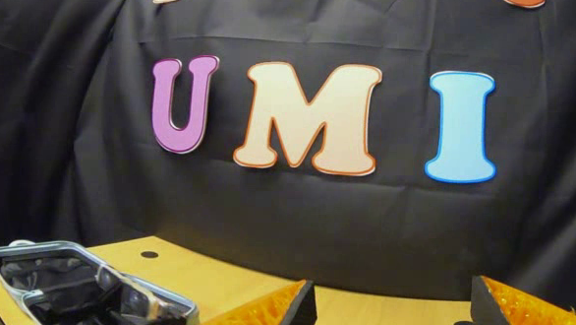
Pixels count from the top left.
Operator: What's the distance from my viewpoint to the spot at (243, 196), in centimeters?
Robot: 85.9 centimeters
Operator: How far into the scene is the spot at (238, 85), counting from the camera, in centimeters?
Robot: 86.9 centimeters
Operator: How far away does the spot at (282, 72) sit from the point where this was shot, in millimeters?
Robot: 830 millimeters
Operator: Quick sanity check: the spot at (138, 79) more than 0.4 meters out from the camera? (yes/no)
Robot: yes
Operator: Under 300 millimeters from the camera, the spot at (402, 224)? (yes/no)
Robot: no
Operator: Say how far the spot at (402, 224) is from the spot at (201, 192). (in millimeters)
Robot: 570 millimeters
